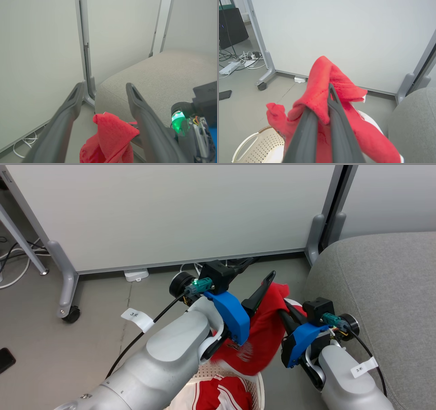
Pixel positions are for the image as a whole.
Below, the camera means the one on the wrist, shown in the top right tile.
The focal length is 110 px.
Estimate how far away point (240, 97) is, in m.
0.779
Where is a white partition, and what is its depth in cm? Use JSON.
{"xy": [339, 34], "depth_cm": 58.5}
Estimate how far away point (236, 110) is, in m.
0.687
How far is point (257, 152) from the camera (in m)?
0.427
